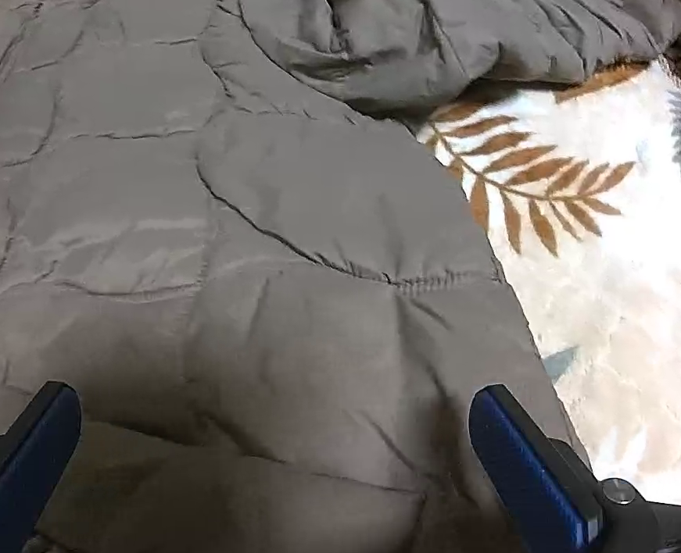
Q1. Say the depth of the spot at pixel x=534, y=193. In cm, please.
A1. 24.0 cm

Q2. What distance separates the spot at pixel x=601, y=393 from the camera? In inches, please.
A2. 6.8 in

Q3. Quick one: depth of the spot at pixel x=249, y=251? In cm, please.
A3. 17.0 cm

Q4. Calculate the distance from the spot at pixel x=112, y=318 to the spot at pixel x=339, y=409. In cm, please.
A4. 8.3 cm

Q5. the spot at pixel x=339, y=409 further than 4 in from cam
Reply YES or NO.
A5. YES

